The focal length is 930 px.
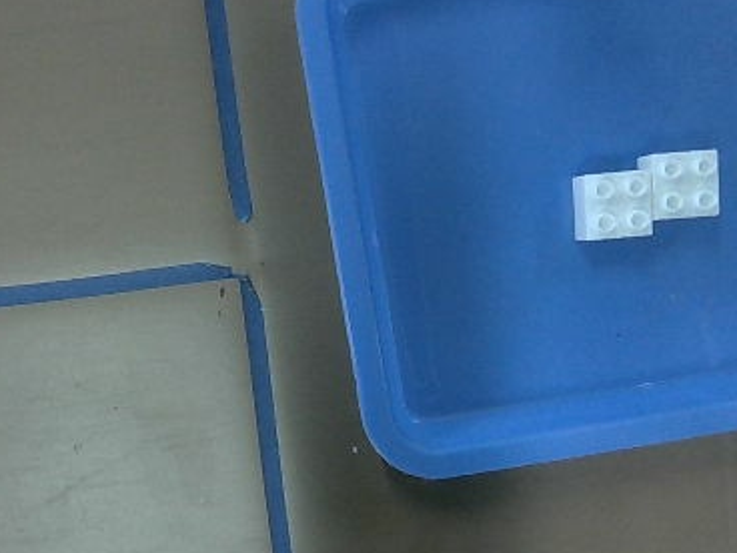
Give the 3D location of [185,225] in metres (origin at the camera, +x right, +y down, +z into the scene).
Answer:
(-0.094, -0.026, 0.472)

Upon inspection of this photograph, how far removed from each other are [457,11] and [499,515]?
260 mm

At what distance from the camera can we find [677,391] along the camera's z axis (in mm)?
489

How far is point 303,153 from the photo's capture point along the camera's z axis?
1.561ft

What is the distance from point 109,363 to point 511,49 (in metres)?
0.260

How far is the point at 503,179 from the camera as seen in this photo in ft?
1.591

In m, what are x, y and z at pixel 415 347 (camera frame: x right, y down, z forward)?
(0.024, 0.037, 0.484)

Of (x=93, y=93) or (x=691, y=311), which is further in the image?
(x=691, y=311)

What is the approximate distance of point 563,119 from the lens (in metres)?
0.487

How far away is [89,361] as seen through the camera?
47.0cm

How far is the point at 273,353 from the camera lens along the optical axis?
18.84 inches

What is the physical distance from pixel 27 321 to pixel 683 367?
342mm

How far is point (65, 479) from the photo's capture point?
0.471 meters

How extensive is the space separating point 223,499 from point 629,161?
0.894 feet

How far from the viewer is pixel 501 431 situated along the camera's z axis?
0.473 m

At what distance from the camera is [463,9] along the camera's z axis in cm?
47.9

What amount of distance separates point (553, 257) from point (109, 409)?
0.244 meters

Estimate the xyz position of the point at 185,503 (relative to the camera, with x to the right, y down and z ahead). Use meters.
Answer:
(-0.097, 0.120, 0.477)

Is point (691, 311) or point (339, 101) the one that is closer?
point (339, 101)

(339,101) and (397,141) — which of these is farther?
(397,141)

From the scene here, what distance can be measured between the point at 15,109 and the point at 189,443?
0.635ft
